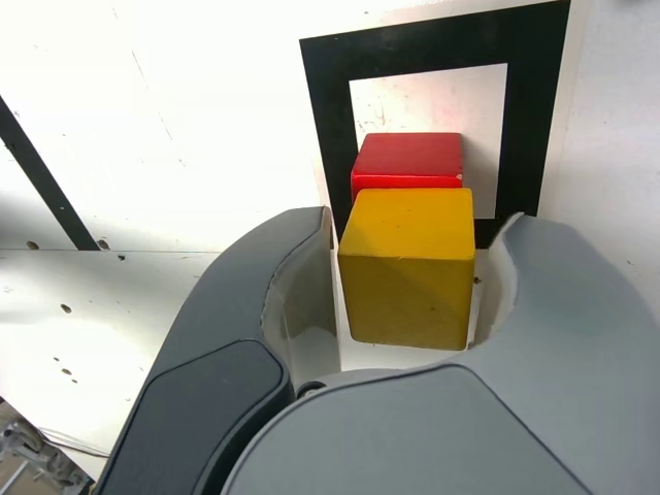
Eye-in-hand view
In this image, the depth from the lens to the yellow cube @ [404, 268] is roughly 115 millimeters.
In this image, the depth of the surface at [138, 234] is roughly 255 millimeters.
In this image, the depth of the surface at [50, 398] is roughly 463 millimeters.
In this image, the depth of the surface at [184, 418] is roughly 64 millimeters.
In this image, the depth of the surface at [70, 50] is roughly 188 millimeters.
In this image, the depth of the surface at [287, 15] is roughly 158 millimeters.
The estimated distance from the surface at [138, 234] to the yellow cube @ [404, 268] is 200 millimeters.
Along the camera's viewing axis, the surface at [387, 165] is 151 millimeters out.
